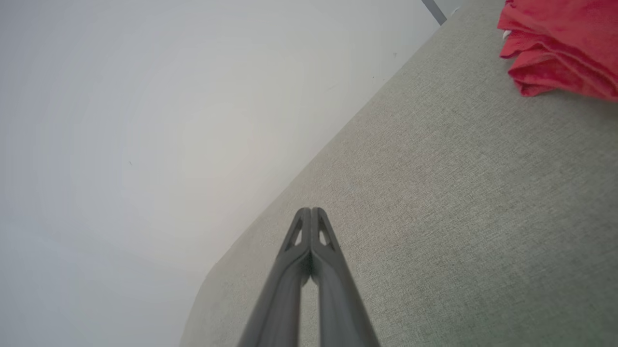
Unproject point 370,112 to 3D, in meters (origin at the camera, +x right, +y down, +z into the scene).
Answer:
(0.094, -0.089, 0.361)

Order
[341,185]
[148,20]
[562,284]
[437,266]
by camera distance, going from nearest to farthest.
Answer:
[562,284]
[437,266]
[341,185]
[148,20]

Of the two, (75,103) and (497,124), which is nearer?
(497,124)

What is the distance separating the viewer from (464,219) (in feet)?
0.54

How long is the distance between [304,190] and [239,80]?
298mm

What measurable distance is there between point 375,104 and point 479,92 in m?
0.17

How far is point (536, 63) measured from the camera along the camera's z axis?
0.15m

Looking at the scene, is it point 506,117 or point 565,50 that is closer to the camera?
point 565,50

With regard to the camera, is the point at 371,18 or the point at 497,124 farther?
the point at 371,18

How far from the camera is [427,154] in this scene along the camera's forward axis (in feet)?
0.72

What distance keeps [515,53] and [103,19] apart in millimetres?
623

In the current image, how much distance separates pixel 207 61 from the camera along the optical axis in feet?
1.61

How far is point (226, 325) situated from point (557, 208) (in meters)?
0.43

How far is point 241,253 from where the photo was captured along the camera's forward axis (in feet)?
1.66

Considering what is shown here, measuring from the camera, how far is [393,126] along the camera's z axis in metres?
0.28

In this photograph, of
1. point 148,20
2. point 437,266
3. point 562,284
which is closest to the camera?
point 562,284

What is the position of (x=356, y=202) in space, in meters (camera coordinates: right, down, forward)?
(0.053, 0.034, 0.264)

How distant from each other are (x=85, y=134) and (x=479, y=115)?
28.51 inches

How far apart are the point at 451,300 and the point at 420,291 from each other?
0.02 m

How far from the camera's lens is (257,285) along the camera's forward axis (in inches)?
13.83

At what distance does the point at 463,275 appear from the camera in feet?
0.49

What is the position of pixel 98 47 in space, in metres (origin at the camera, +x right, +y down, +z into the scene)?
(-0.407, -0.240, 0.446)

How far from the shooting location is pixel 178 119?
541 millimetres
